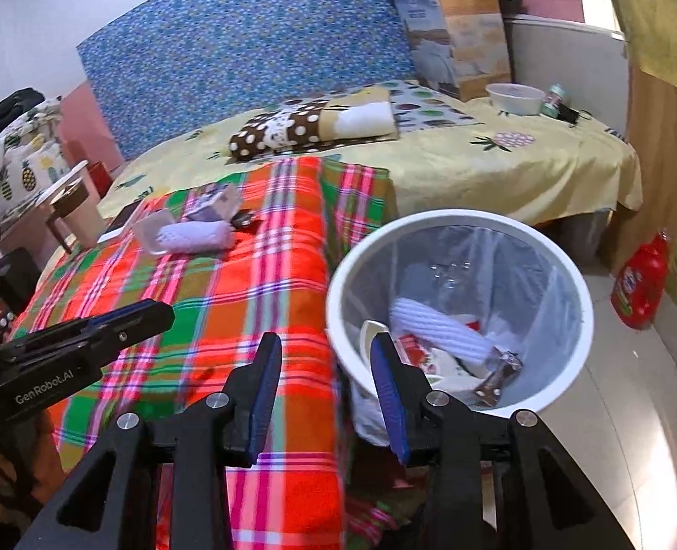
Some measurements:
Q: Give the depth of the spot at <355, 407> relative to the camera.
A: Roughly 8.8 inches.
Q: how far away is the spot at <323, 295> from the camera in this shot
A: Roughly 11.1 inches.
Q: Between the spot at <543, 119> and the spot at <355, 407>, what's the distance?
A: Roughly 39.7 inches.
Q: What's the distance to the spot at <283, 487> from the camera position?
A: Roughly 6.0 inches.
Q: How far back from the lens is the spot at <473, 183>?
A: Roughly 22.5 inches.
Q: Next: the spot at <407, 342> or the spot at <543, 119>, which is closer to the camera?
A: The spot at <407, 342>.
